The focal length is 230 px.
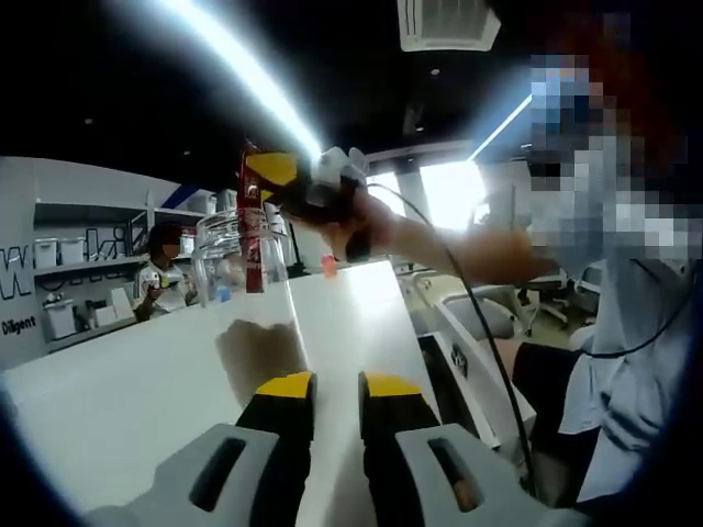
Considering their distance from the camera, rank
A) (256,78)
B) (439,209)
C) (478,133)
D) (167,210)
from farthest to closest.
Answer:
(439,209)
(478,133)
(167,210)
(256,78)

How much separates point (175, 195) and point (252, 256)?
3.715 meters

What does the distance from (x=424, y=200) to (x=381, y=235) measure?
5114mm

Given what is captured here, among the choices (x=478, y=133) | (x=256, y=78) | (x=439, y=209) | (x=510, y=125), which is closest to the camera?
(x=256, y=78)

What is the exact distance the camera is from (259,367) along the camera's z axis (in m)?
0.149

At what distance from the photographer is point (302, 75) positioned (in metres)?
1.689

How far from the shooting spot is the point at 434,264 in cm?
28.8

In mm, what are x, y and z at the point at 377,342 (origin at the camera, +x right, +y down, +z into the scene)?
(42, 102, 298)

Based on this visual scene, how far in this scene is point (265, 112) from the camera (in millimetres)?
2137

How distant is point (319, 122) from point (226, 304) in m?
3.248

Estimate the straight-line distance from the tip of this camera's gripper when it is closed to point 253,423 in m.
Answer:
0.069

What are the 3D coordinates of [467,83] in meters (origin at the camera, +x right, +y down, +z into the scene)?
(1.518, -2.274, 1.910)

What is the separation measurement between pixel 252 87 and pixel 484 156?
4.859 m

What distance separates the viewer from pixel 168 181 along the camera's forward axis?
2590 millimetres

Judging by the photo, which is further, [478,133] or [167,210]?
[478,133]

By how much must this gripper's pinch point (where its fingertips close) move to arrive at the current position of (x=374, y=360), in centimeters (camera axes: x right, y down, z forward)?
(3.4, 5.6, 12.1)

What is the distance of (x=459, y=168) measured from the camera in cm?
460.0

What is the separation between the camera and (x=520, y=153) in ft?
12.100

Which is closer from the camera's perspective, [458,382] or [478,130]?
[458,382]

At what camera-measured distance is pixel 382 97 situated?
2321mm

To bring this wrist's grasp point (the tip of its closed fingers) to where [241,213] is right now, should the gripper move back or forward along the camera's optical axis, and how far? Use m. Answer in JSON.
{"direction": "forward", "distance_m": 0.036}

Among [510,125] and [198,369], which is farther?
[510,125]

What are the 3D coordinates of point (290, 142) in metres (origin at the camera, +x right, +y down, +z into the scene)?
(-0.824, -1.848, 3.040)

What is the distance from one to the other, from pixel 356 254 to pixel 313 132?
3.347 metres

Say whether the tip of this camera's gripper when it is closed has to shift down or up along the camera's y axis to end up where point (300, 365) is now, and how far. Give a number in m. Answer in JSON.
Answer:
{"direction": "down", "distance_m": 0.028}

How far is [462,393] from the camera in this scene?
9.44 inches

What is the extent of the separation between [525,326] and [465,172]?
5.058m
